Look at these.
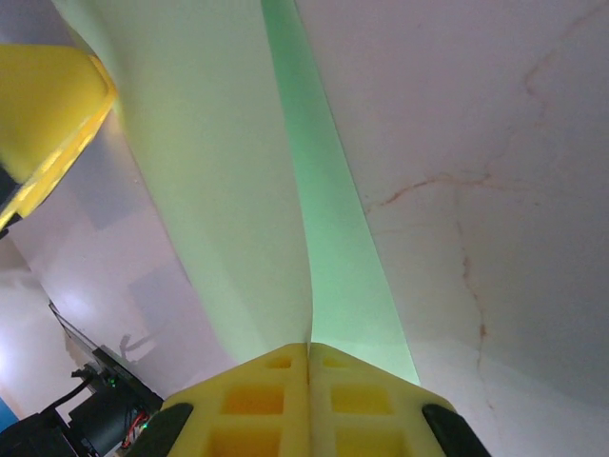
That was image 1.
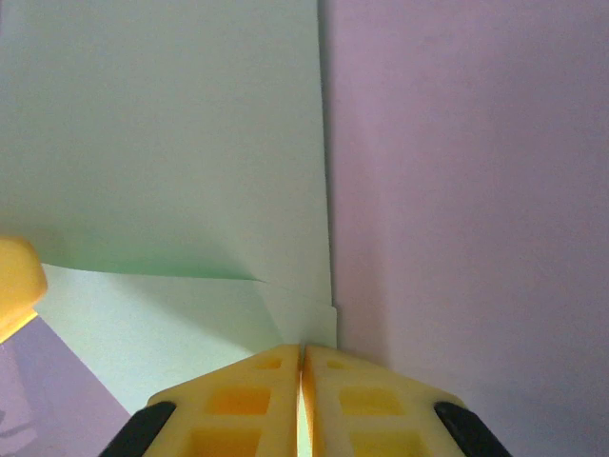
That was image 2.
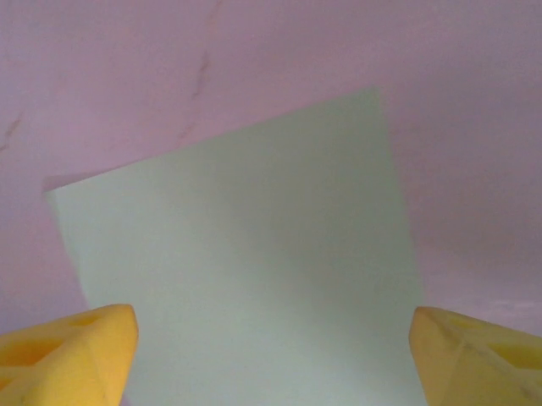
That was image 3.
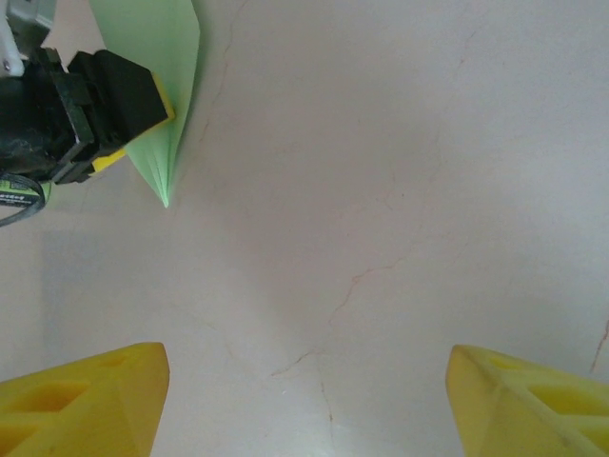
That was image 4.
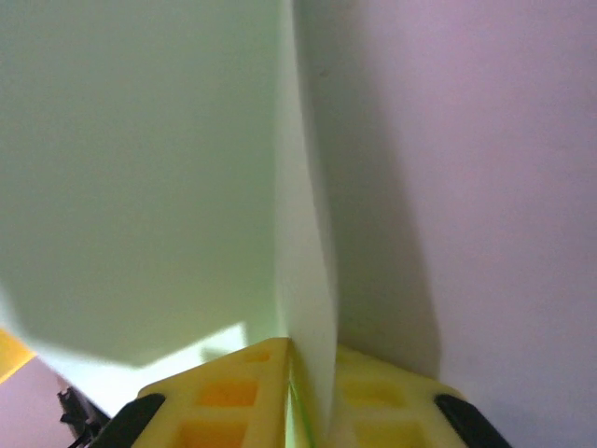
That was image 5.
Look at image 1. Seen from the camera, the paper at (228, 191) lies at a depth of 12 centimetres.
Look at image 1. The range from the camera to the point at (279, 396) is 7 centimetres.
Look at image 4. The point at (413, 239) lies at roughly 18 centimetres from the camera.
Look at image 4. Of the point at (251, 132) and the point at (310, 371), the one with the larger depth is the point at (251, 132).
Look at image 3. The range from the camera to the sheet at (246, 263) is 15 centimetres.
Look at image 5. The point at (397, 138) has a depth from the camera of 6 centimetres.
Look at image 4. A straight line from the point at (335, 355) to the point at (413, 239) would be 8 centimetres long.
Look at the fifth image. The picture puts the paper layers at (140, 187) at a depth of 9 centimetres.
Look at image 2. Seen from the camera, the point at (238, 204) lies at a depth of 9 centimetres.
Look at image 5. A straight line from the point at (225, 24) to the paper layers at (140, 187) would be 4 centimetres long.
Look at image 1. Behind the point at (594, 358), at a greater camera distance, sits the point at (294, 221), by 3 centimetres.
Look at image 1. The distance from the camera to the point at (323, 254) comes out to 10 centimetres.
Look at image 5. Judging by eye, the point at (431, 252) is 6 centimetres from the camera.
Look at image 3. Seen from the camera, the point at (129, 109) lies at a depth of 15 centimetres.
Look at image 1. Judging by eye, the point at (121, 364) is 44 centimetres from the camera.
